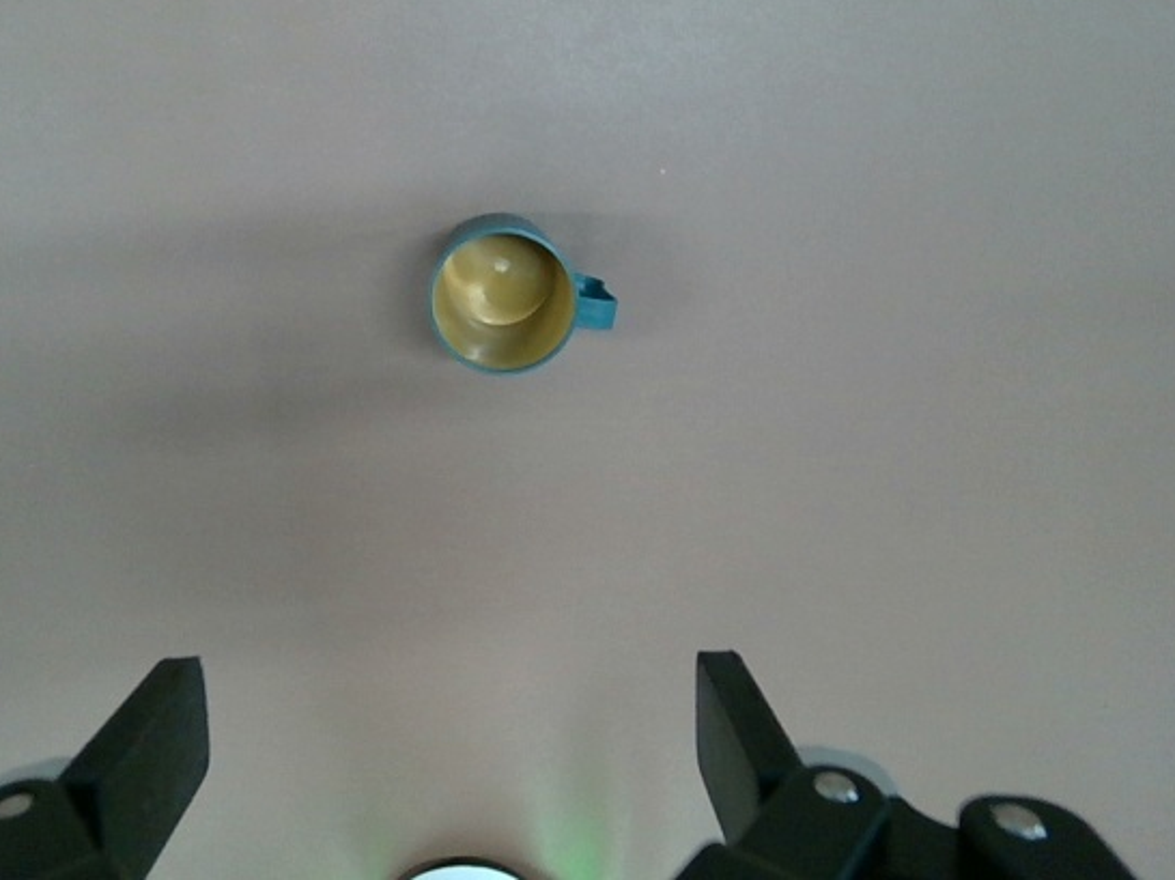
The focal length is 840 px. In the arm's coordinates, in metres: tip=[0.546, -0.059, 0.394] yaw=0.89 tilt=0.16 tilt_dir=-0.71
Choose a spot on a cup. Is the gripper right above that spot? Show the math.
Cup: pixel (508, 300)
Where the gripper would land: (486, 292)
Offset right in the image ≈ 0.015 m
Offset up in the image ≈ -0.004 m
Image right, in the arm's axes = (cos(yaw), sin(yaw)) = (cos(0.89), sin(0.89)) = (0.629, 0.777)
Image up, in the arm's axes = (-sin(yaw), cos(yaw)) = (-0.777, 0.629)
Move = offset right × image right + offset up × image up = 0.015 × (0.629, 0.777) + (-0.004) × (-0.777, 0.629) = (0.013, 0.009) m
Target = tip + move = (0.546, -0.059) + (0.013, 0.009) = (0.559, -0.050) m
Length of the move = √(0.013² + 0.009²) = 0.016 m
Lined up (within 0.02 m)? 0.016 < 0.02, so yes
